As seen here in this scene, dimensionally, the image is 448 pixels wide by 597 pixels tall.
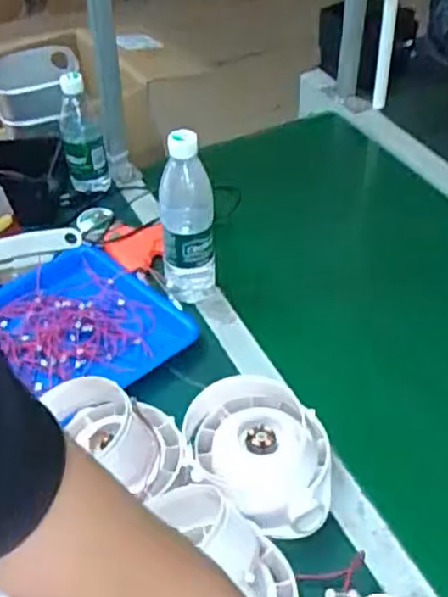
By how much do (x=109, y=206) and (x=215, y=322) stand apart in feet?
0.94

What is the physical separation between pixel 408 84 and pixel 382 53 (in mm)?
97

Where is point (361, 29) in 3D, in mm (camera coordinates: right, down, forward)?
(260, -512, 1312)

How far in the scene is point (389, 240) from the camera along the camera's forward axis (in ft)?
3.54

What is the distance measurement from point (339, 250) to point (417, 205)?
149 millimetres

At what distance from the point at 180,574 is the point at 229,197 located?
764 millimetres

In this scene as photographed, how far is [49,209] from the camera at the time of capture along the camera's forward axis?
1.04 metres

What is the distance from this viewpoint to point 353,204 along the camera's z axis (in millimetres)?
1127

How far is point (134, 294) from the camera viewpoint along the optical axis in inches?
34.54

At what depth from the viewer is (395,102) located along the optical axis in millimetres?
1331

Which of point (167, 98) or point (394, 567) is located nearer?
point (394, 567)

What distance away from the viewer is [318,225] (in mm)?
1162

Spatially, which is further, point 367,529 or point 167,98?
point 167,98

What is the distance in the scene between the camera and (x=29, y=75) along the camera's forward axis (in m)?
1.16

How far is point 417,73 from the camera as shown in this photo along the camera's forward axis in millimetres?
1281

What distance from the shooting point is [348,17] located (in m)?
1.24

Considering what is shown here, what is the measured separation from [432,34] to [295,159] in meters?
0.37

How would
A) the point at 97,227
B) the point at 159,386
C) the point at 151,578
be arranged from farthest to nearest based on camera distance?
the point at 97,227 > the point at 159,386 > the point at 151,578

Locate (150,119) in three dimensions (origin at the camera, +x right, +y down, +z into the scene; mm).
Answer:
(-165, -401, 1512)

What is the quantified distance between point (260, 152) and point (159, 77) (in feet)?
1.18

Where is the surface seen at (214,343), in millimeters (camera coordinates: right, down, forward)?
(-13, 58, 876)

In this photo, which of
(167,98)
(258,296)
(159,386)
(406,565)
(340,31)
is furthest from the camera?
(167,98)

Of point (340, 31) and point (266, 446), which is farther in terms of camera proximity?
point (340, 31)
